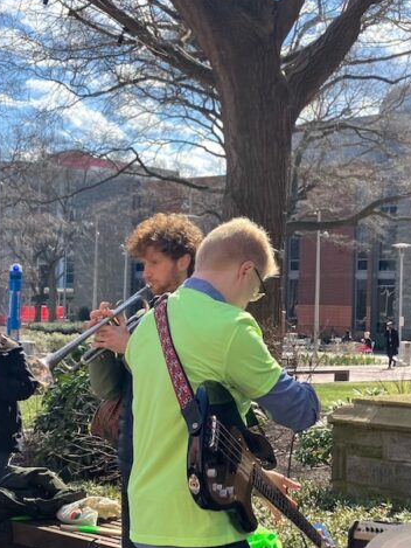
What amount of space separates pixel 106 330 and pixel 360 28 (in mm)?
7856

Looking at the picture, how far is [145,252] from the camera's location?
392 centimetres

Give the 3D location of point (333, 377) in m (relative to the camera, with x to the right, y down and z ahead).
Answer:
(3.33, 2.70, 24.00)

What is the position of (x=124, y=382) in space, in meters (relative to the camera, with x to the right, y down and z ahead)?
(-0.35, 0.47, 4.06)

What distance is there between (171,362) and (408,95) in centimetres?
2203

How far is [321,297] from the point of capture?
230ft

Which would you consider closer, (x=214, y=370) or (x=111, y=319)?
(x=214, y=370)

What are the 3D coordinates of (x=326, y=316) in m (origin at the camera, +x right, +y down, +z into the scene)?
(8.97, 3.12, 68.53)

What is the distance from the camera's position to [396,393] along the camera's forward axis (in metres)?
8.40

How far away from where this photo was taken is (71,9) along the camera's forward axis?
43.8ft

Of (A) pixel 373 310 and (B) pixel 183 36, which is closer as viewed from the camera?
(B) pixel 183 36

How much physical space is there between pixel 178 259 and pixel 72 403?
4.96 m

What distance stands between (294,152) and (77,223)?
97.6 feet

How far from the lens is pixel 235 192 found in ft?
29.3

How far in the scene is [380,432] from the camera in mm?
7171

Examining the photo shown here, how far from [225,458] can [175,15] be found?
42.7 feet

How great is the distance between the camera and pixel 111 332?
3468 mm

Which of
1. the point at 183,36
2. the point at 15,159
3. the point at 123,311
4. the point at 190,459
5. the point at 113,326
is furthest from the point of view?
the point at 15,159

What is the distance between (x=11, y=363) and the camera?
6.35 m

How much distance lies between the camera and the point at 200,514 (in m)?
2.69

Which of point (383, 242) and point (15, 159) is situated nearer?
point (15, 159)

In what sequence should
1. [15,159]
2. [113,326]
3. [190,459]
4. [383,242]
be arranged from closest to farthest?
1. [190,459]
2. [113,326]
3. [15,159]
4. [383,242]

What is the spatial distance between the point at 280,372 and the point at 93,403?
5.92 meters
